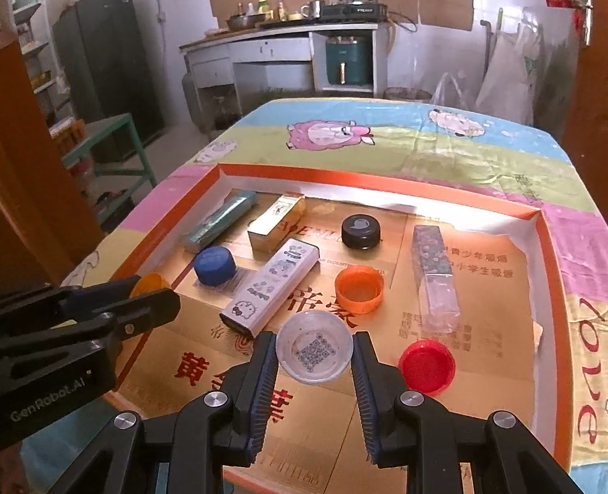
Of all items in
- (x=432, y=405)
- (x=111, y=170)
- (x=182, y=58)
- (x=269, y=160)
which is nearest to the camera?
(x=432, y=405)

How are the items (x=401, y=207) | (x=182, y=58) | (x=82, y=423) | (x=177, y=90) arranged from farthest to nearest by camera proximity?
(x=177, y=90) → (x=182, y=58) → (x=401, y=207) → (x=82, y=423)

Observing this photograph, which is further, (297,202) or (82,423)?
(297,202)

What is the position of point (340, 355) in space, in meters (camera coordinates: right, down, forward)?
(0.014, 0.041, 0.112)

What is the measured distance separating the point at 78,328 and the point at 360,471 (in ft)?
0.47

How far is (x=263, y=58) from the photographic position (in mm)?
1459

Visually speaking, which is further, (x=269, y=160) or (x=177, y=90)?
(x=177, y=90)

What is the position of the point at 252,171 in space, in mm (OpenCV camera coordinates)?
(-50, -72, 285)

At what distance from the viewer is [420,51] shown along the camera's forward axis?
1487mm

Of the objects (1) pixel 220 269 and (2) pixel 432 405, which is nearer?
(2) pixel 432 405

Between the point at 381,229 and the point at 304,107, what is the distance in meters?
0.35

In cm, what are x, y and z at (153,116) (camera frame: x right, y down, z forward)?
(-136.5, -119.3, 236.3)

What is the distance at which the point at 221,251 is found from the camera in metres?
0.22

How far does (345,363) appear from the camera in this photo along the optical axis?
110 millimetres

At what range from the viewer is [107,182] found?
1.81m

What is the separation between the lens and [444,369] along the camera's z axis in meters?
0.14

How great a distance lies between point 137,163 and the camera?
201.3cm

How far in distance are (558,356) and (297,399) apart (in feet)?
0.50

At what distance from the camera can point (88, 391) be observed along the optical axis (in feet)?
0.26

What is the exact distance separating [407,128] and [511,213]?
0.22 metres

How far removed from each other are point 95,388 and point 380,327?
5.93 inches

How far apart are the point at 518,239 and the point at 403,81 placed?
183.5cm

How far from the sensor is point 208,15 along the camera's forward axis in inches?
70.22
